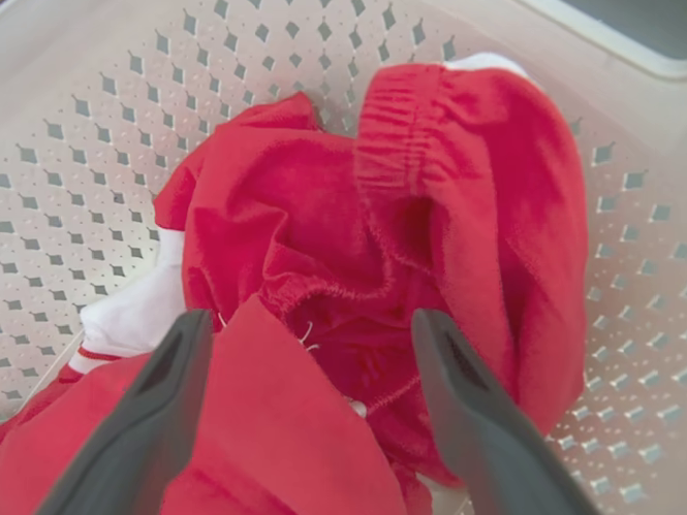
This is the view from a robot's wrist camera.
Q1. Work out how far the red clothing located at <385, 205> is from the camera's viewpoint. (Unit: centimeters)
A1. around 14.4 centimeters

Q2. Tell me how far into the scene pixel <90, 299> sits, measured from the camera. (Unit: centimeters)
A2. around 23.4 centimeters

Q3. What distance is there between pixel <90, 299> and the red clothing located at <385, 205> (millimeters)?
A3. around 163 millimeters

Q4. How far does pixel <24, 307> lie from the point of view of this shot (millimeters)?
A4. around 205 millimeters

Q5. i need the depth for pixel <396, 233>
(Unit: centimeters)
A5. around 15.5 centimeters

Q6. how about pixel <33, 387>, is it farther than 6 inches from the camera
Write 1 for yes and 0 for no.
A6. 1

